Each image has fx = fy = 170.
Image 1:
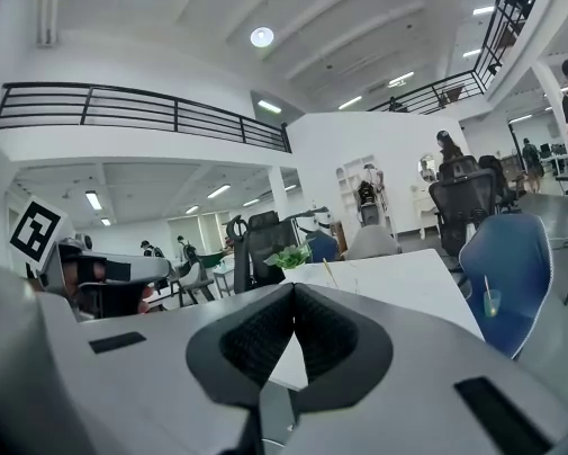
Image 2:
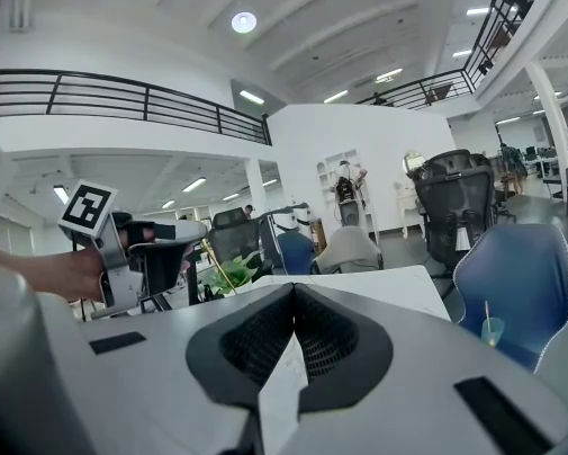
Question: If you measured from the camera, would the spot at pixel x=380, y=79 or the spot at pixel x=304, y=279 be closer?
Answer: the spot at pixel x=304, y=279

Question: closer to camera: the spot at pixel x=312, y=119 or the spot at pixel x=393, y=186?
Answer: the spot at pixel x=393, y=186

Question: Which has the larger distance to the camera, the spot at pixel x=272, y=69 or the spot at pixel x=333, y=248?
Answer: the spot at pixel x=272, y=69

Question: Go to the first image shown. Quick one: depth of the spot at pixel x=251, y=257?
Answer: around 1.85m

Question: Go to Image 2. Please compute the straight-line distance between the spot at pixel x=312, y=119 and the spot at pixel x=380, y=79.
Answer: around 4.72m

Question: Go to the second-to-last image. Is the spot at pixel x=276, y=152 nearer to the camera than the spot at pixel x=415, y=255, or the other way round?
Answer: the spot at pixel x=415, y=255

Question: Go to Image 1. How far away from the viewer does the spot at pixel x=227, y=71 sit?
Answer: around 3.10m

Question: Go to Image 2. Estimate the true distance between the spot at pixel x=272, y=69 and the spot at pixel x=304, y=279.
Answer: around 6.61m

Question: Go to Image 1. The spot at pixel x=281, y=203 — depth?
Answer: around 3.81m

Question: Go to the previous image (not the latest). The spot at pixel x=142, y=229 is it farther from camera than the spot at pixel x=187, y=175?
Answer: yes

